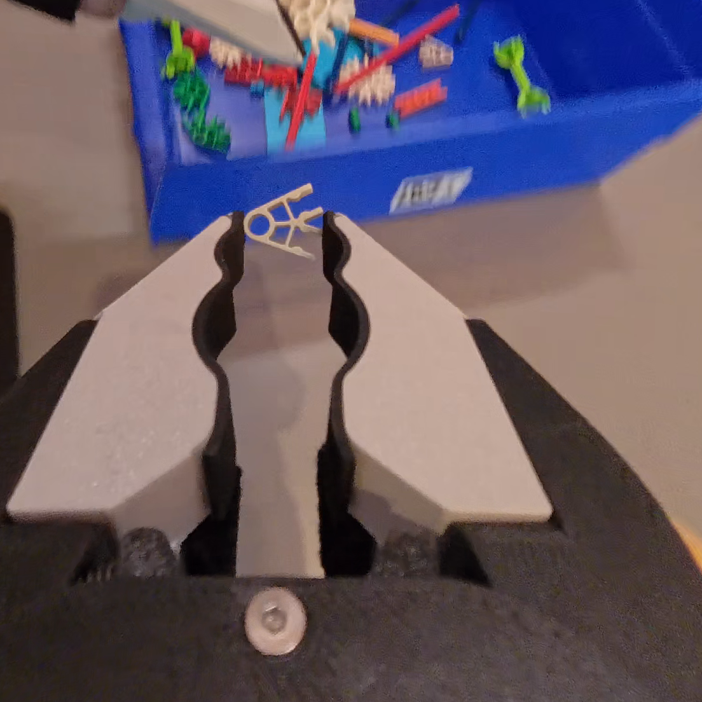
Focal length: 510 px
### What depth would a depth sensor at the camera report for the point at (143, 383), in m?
0.078

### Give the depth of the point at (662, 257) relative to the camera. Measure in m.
0.338

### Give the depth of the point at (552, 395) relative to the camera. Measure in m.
0.086

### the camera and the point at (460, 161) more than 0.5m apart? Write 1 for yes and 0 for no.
0

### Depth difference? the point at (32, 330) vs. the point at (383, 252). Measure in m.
0.140

